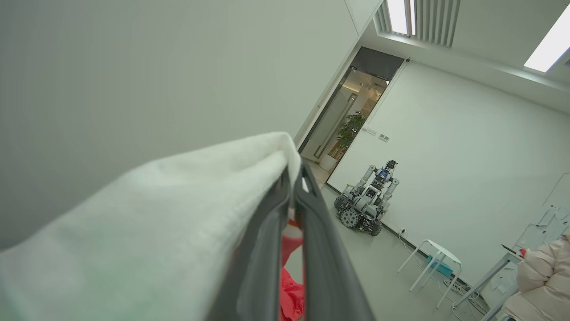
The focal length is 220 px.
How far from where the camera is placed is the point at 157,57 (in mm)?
514

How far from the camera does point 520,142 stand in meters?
2.569

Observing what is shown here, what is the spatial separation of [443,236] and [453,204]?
1.443 feet

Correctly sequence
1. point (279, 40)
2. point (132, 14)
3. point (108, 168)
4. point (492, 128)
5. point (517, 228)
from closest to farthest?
point (132, 14) → point (108, 168) → point (279, 40) → point (517, 228) → point (492, 128)

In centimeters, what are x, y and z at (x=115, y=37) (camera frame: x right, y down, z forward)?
(-35.5, -24.1, 44.1)

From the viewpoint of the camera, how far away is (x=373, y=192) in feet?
9.548

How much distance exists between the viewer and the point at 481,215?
258.4 centimetres

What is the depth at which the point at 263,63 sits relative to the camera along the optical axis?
2.379 ft

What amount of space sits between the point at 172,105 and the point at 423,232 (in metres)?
3.395

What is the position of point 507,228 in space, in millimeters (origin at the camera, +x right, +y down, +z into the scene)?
(2678, 918, 2457)

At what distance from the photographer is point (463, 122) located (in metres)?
2.904

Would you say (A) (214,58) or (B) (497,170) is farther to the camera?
(B) (497,170)

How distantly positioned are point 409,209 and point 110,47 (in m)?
3.490

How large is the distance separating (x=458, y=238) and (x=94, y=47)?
3685 millimetres

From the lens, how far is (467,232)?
2.628 meters

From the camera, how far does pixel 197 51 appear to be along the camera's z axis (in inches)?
22.43

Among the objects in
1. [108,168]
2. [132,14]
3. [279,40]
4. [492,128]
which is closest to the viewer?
[132,14]

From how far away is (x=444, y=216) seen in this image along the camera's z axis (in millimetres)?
2777

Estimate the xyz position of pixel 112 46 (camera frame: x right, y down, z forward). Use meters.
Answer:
(-0.364, -0.224, 0.445)

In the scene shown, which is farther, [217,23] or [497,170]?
[497,170]

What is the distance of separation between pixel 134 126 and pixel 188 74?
195 millimetres

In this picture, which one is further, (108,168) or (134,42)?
(108,168)

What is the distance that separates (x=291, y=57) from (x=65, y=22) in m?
0.602
